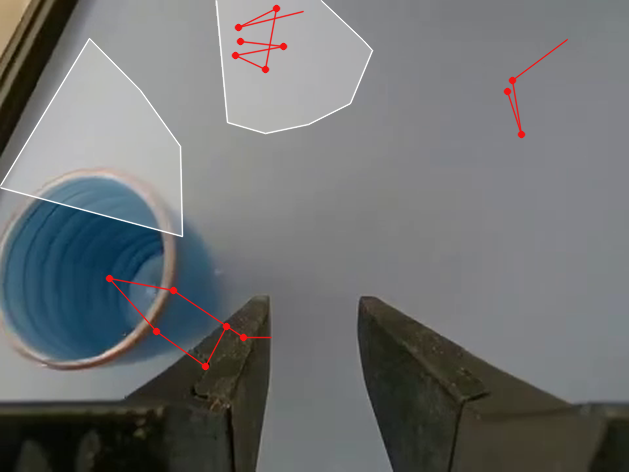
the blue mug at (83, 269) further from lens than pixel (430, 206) no
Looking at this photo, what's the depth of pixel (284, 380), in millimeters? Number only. 250
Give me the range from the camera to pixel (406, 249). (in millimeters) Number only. 262
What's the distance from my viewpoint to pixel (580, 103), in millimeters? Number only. 275
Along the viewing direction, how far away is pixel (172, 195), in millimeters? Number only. 285
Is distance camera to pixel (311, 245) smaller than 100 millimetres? no
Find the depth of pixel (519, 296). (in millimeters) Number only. 250
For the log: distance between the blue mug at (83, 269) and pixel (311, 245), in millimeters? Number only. 133
